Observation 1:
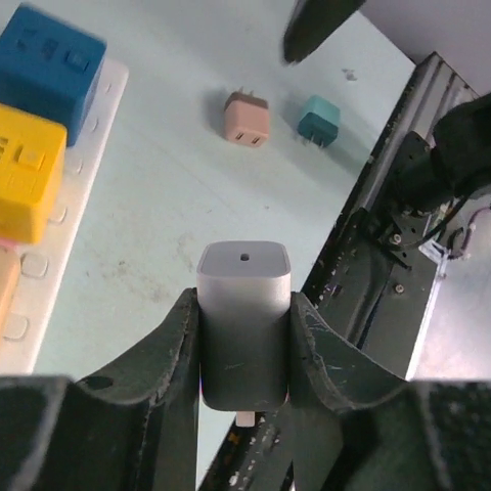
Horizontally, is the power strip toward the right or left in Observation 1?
left
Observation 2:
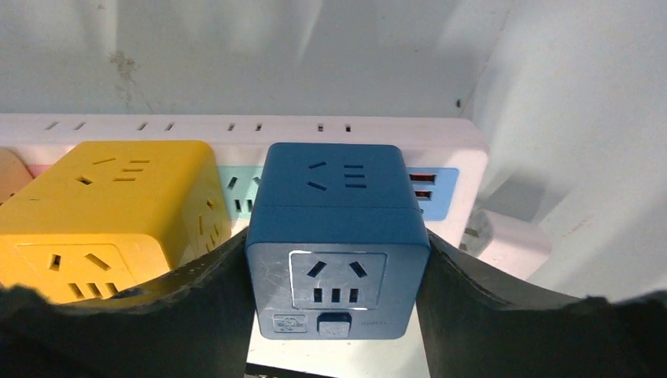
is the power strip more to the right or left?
right
